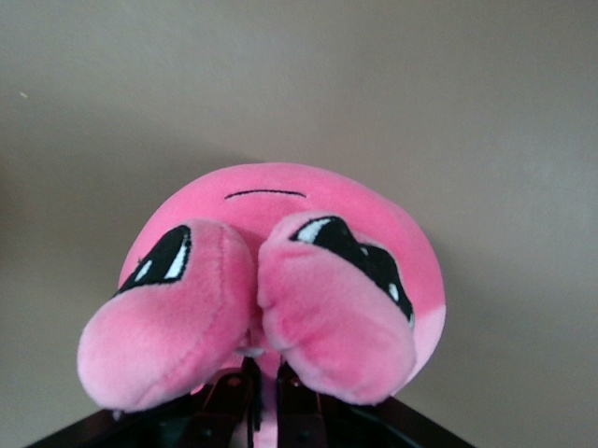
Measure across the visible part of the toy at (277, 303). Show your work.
True span ≈ 17.9 cm
Edge pixels: (123, 266), (436, 342)
Span in the image = √((436 − 123)² + (342 − 266)²) = 322 px
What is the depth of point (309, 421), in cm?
9.4
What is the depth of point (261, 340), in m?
0.123
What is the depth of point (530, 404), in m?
0.299
